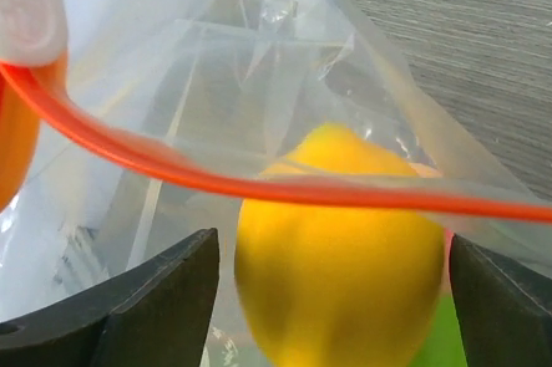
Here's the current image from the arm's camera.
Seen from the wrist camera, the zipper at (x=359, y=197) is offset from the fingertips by 7 mm right.
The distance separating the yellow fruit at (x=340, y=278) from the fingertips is 21 mm.
